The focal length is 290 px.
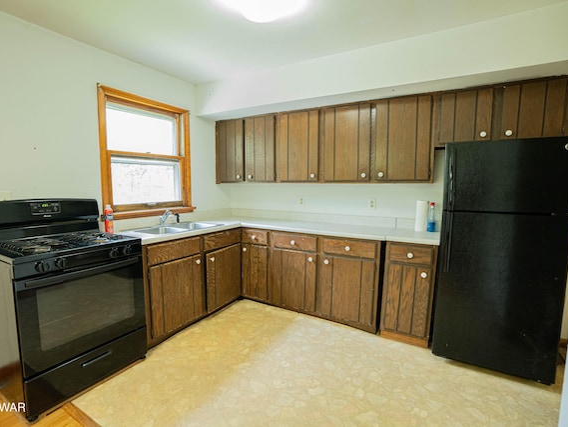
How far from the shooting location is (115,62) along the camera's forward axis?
254cm

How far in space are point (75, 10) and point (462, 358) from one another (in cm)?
368

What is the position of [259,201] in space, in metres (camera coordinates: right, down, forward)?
(-0.34, -0.16, 3.82)

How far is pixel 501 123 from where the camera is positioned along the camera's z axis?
232cm

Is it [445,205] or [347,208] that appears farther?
[347,208]

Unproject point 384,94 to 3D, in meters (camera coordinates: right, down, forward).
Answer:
(0.89, -1.05, 2.60)

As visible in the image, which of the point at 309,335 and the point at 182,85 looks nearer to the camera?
the point at 309,335

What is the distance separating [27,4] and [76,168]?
3.63 feet

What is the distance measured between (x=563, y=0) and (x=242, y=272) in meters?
3.31

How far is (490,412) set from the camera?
181 centimetres

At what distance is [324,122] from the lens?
9.82 ft

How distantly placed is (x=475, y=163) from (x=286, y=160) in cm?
175

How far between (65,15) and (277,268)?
8.80 feet

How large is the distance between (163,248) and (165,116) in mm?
1588

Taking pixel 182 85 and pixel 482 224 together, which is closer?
pixel 482 224

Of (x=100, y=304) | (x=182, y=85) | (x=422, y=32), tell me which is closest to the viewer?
(x=100, y=304)

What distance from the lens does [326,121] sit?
2.98 meters

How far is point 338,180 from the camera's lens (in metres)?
2.98

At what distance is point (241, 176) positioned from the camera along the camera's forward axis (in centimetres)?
353

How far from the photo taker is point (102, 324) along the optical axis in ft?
6.25

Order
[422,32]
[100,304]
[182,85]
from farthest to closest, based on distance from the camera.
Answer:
[182,85]
[422,32]
[100,304]

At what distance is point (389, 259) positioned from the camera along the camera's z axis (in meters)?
2.53

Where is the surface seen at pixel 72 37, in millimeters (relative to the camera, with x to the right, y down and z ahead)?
(-1682, -1394, 2206)
